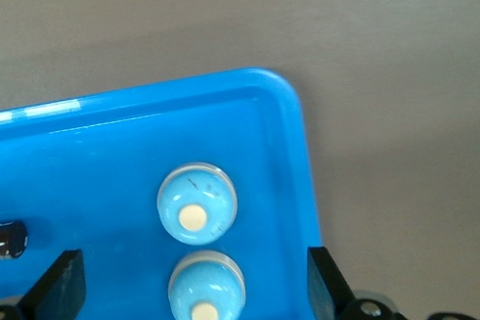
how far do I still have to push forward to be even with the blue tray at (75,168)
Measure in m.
0.156 m.

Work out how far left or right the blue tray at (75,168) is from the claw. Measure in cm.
11.0 cm to the left.

